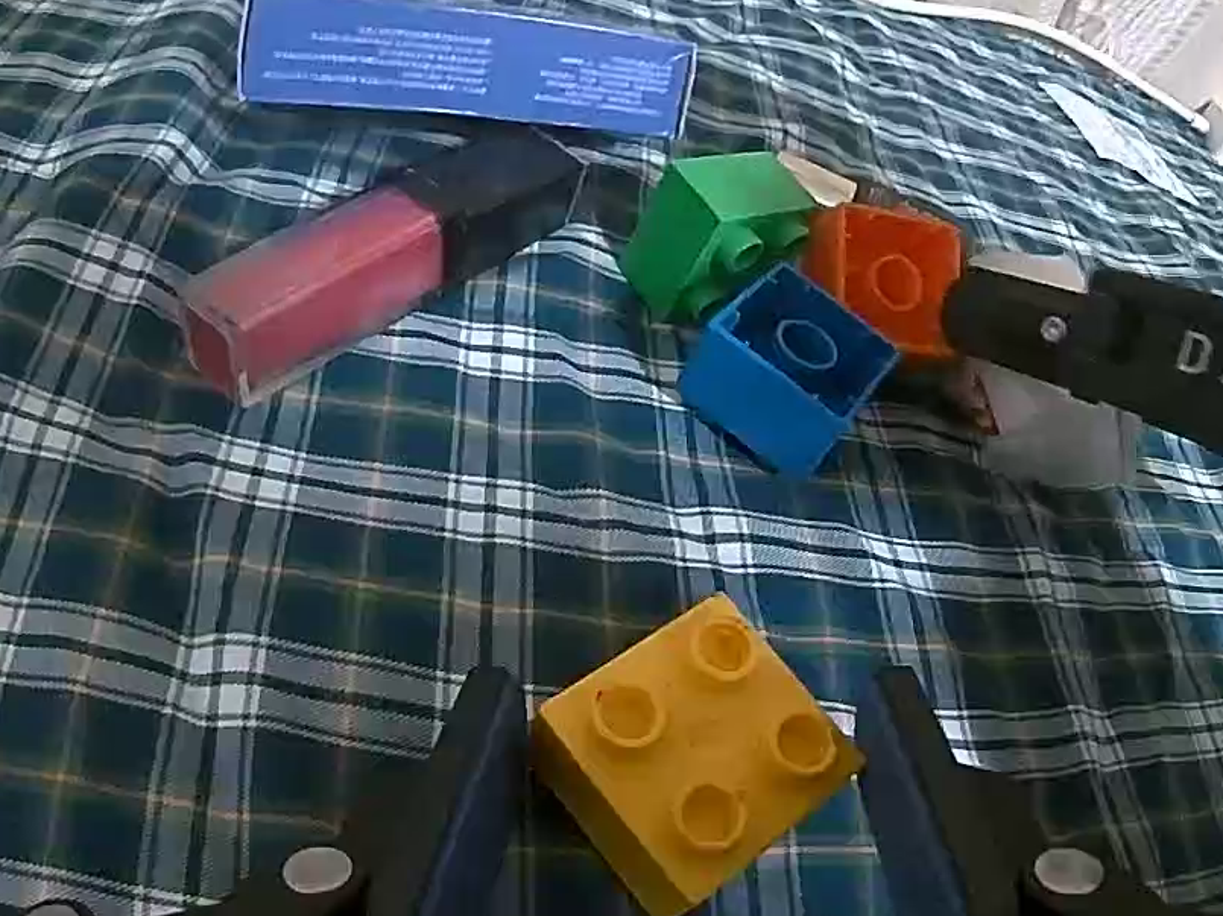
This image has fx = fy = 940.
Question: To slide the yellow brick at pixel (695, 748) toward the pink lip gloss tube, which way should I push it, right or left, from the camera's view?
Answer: left

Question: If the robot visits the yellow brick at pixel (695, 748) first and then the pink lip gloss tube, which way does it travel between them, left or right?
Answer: left

